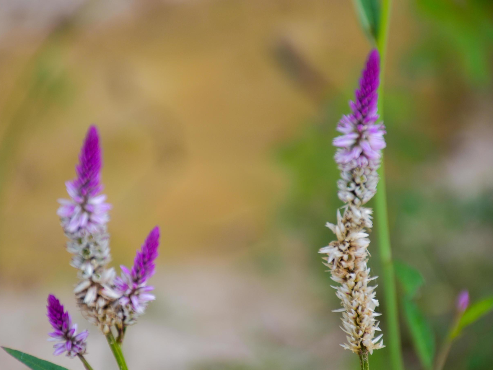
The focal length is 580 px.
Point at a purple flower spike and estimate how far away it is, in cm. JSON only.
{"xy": [362, 123], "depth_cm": 15.8}
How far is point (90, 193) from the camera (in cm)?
15.7
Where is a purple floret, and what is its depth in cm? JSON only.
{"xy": [139, 277], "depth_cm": 16.6}
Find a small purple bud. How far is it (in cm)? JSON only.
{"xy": [64, 330], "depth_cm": 16.8}
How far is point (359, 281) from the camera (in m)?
0.16
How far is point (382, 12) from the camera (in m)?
0.22
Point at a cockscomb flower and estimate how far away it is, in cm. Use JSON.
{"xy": [357, 215], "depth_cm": 15.8}
